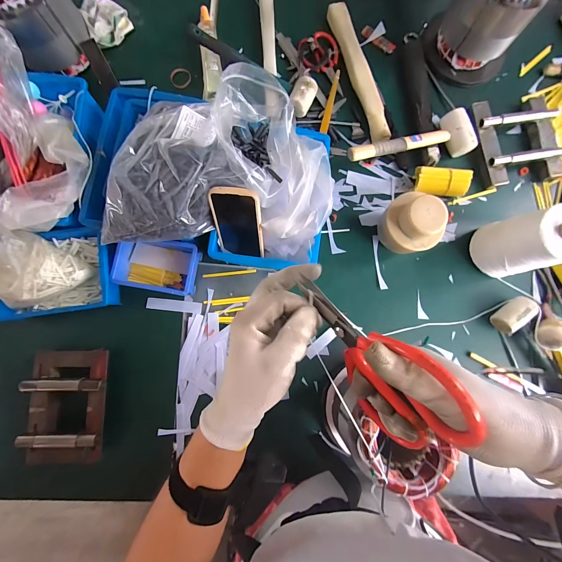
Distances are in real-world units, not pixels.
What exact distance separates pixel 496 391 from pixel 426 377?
0.054 metres

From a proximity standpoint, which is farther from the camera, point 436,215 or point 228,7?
point 228,7

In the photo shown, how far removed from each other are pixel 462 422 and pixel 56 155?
25.06 inches

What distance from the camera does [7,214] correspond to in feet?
1.382

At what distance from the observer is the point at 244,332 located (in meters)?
0.222

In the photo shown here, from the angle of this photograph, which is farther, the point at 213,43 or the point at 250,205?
the point at 213,43

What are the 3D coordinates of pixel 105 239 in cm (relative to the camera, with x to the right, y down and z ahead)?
(-29.7, -7.0, 46.1)

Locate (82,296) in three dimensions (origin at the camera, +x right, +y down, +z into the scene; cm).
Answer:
(-37.8, 2.9, 51.9)

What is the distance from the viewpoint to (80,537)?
4.281 ft

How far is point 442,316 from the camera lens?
596 mm

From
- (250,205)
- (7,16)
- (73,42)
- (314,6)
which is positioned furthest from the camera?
(314,6)

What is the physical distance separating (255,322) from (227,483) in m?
0.159

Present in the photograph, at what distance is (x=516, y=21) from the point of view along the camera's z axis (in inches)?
21.81

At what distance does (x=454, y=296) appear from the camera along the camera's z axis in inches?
23.77

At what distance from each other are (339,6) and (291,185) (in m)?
0.500

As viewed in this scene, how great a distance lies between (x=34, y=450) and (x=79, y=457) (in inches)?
3.14

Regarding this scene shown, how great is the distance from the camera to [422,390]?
0.581 feet

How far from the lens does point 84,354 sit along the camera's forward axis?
52.9 centimetres

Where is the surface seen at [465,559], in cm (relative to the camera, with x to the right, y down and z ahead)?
(14.5, 21.9, 21.4)

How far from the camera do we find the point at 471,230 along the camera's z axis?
2.003 feet

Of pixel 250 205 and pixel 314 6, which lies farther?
pixel 314 6

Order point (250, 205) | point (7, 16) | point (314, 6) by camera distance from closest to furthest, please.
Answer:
point (250, 205) < point (7, 16) < point (314, 6)

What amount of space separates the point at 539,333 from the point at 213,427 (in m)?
0.669
